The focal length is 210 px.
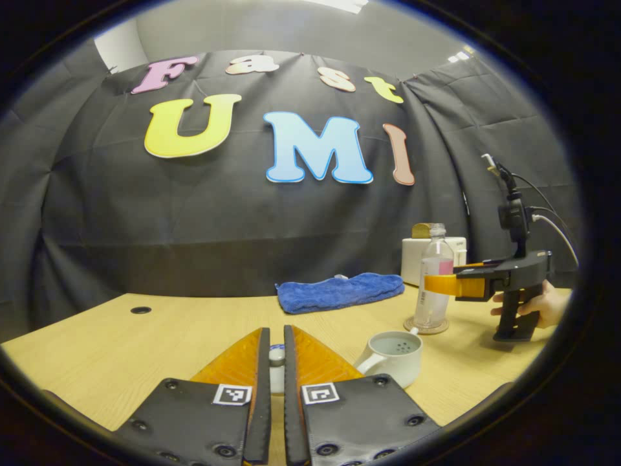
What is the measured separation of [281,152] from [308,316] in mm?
561

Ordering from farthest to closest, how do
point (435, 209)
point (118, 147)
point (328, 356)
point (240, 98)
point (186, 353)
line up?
1. point (435, 209)
2. point (240, 98)
3. point (118, 147)
4. point (186, 353)
5. point (328, 356)

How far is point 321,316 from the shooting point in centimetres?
44.8

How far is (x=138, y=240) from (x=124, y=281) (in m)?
0.179

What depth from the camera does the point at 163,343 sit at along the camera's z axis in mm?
235

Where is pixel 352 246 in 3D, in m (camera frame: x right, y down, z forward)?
(0.144, 0.050, 0.698)

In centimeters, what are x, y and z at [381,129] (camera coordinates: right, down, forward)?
(33.8, -51.4, 77.7)

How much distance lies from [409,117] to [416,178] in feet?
1.411

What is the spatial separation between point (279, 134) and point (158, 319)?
2.355ft

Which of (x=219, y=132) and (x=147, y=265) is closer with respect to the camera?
(x=147, y=265)

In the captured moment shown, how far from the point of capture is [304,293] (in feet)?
1.781

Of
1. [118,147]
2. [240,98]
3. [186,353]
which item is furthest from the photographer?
[240,98]

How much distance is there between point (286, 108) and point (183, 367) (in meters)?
0.891

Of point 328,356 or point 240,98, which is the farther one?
point 240,98

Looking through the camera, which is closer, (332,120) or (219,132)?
(219,132)

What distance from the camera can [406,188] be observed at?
789mm

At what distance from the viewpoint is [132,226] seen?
0.459m

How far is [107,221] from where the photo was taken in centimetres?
41.9

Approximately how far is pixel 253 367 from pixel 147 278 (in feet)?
2.081

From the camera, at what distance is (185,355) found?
0.723 ft

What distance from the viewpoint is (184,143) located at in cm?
51.2

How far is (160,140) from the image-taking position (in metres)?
0.480

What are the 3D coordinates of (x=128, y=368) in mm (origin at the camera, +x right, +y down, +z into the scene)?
(-231, 214, 133)
